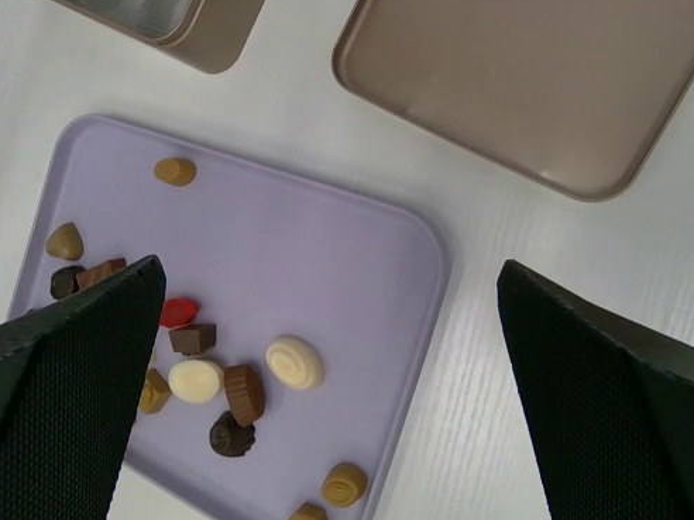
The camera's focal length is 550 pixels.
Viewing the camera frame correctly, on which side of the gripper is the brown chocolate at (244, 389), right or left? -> left
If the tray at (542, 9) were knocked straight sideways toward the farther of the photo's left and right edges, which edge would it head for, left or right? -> left
